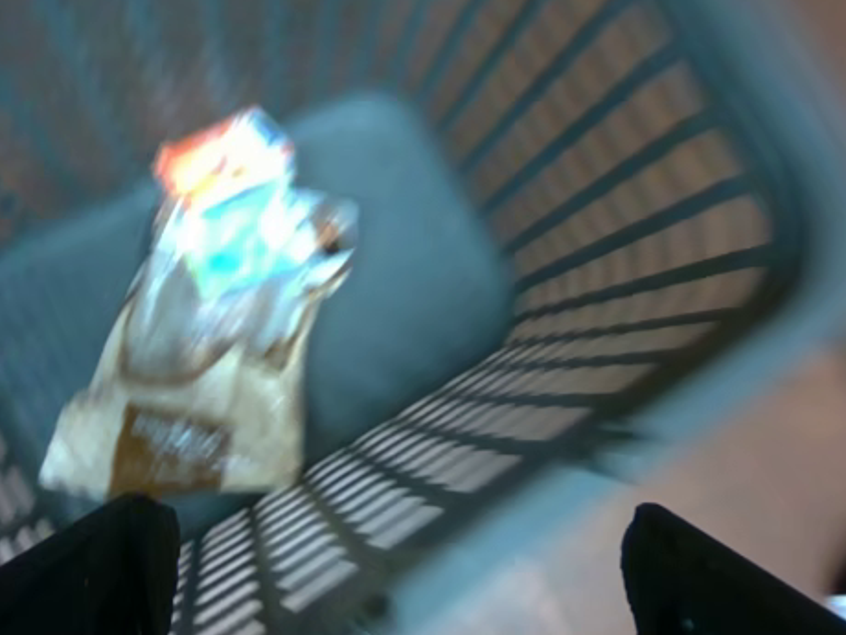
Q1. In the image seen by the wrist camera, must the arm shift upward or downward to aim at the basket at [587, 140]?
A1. Go up.

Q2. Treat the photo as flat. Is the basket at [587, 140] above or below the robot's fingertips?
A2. The basket at [587, 140] appears above the robot's fingertips in the photo.

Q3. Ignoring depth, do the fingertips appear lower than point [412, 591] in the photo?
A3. No.

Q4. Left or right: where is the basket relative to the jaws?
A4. Right, that's it.

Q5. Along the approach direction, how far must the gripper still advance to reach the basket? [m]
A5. Approximately 0.277 meters.

